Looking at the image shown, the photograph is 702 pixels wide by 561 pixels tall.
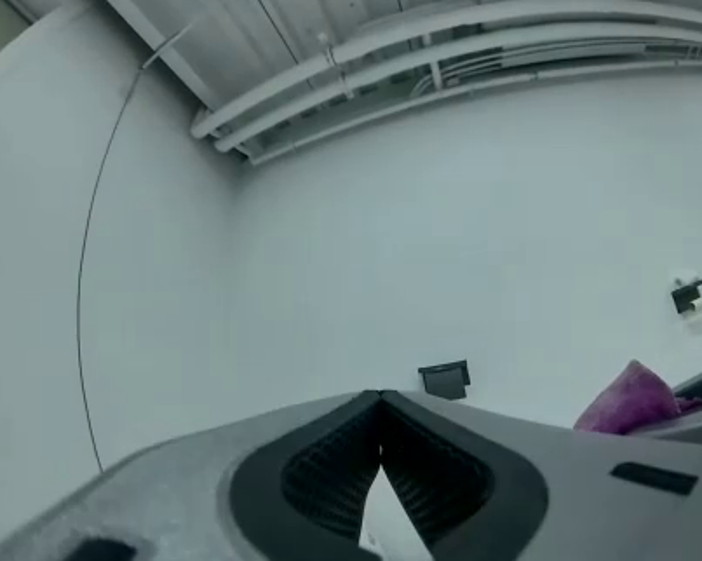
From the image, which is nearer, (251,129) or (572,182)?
(572,182)

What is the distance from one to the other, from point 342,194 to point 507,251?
36.15 inches

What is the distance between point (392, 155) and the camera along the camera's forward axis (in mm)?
1390

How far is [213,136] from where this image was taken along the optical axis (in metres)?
1.628

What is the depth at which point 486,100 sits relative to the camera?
128.1cm

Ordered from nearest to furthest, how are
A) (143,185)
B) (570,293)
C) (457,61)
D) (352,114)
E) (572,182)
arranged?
(570,293)
(572,182)
(143,185)
(457,61)
(352,114)

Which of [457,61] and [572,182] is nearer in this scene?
[572,182]

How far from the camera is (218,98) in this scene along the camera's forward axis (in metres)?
1.381

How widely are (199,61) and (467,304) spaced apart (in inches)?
80.67

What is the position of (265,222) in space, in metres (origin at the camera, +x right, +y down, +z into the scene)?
(-0.537, -0.359, 1.592)

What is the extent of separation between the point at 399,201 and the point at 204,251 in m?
1.127

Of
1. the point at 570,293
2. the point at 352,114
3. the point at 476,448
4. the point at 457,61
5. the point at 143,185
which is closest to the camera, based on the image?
the point at 476,448

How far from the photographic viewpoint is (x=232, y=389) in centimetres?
131.9

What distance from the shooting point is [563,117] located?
1055 millimetres

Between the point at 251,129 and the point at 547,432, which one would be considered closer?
the point at 547,432

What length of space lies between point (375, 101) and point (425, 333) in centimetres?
158.0

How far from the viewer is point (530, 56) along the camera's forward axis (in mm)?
1086

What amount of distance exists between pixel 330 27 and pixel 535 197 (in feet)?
5.058

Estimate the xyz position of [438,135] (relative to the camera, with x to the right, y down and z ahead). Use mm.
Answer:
(489, -836, 1322)

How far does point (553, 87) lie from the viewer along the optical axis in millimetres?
1133

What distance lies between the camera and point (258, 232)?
1589mm

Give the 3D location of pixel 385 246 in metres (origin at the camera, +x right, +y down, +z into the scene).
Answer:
(0.165, -0.162, 1.233)

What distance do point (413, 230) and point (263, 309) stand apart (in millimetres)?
879
